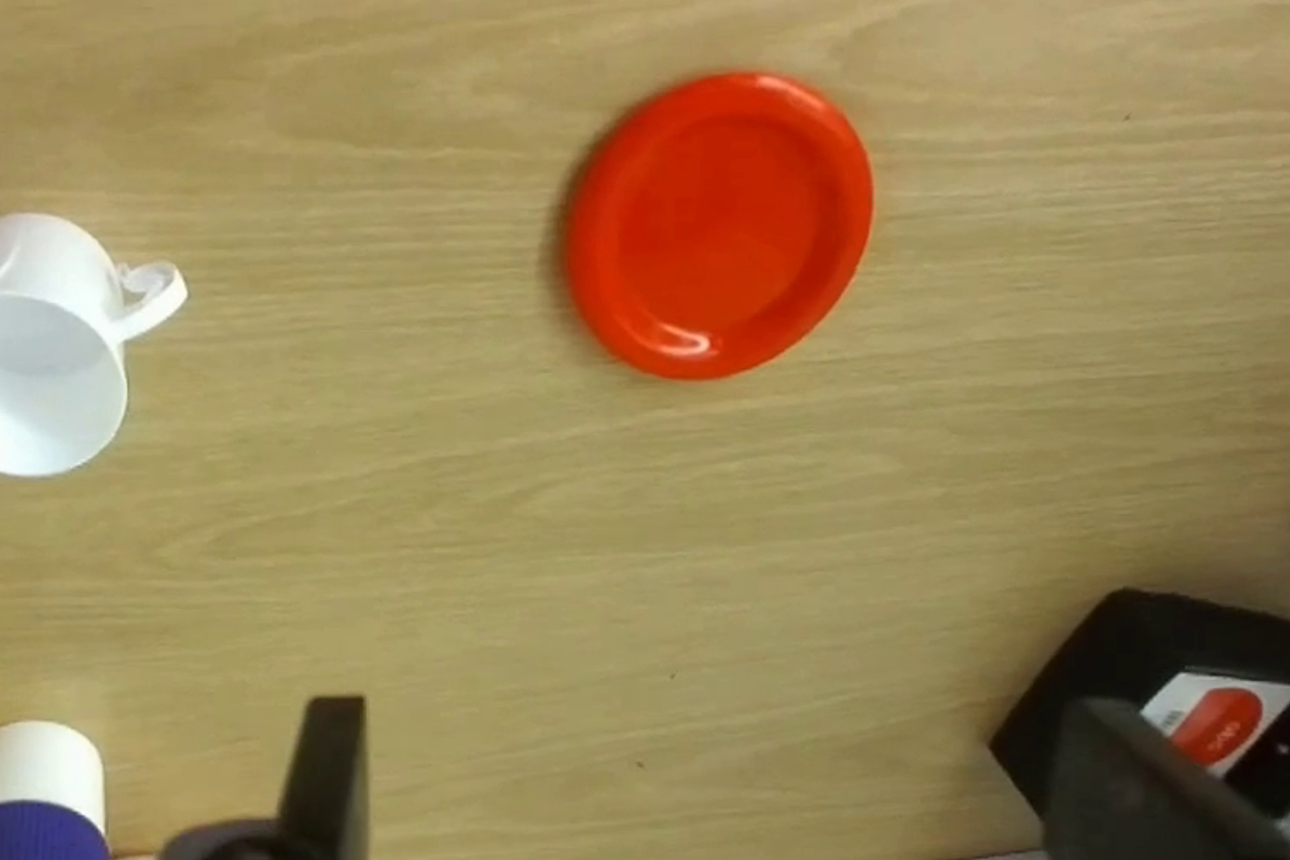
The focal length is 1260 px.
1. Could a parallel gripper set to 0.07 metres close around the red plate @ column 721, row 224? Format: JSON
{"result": false}
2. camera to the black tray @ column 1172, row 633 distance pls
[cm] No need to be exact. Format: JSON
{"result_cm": 71}
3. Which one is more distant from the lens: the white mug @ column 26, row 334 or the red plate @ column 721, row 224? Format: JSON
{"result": "red plate"}
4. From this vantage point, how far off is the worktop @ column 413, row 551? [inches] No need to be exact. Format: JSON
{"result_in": 24}
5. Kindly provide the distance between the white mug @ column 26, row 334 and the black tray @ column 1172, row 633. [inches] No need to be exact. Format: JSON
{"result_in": 24}
